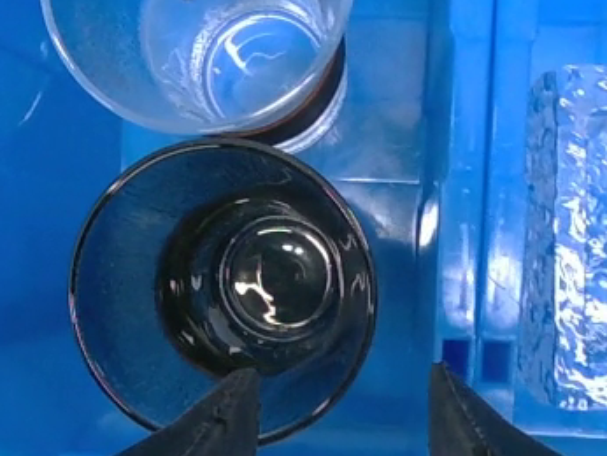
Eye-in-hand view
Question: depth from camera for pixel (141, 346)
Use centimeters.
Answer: 20.3 centimetres from the camera.

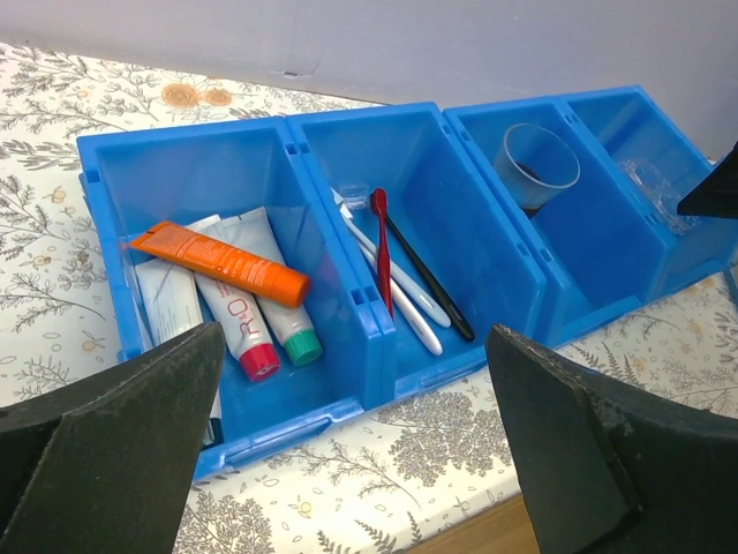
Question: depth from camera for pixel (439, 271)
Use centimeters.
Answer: 46.4 centimetres from the camera.

